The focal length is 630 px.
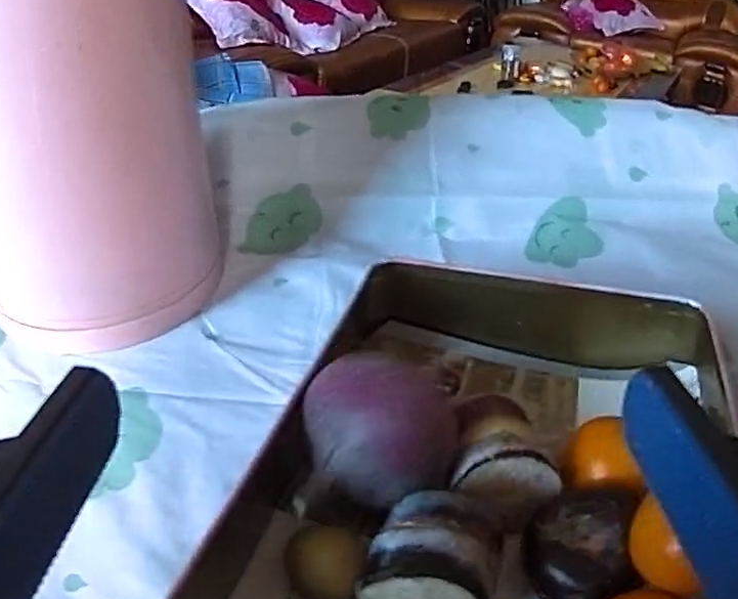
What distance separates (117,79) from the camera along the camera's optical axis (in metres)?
0.24

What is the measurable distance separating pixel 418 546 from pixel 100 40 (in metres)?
0.22

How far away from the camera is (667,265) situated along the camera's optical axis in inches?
13.87

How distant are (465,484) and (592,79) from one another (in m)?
2.02

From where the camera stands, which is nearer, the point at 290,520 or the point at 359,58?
the point at 290,520

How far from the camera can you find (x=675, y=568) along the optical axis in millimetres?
140

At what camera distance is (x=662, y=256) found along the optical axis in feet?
1.18

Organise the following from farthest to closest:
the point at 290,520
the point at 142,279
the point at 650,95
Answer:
the point at 650,95 → the point at 142,279 → the point at 290,520

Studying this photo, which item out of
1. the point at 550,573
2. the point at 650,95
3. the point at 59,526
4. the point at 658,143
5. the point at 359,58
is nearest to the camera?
the point at 59,526

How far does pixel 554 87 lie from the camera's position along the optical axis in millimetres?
1820

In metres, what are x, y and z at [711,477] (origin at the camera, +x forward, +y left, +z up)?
(0.081, -0.050, -0.028)

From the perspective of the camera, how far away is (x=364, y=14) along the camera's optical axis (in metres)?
2.86

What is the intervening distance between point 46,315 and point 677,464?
0.906ft

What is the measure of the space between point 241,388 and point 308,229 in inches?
5.53

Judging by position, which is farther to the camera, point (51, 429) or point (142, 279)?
point (142, 279)

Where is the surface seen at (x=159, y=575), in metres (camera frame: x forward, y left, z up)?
(0.188, 0.069, -0.095)

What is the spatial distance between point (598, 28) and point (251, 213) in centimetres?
328.5

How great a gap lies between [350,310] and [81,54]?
0.499 ft

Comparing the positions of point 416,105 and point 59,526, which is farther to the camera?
point 416,105

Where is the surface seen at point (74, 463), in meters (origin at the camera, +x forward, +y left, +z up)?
(0.091, 0.047, -0.028)

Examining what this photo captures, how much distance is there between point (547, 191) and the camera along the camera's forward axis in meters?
0.40

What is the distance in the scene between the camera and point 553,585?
0.555 ft

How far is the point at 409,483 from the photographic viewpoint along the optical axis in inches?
7.22
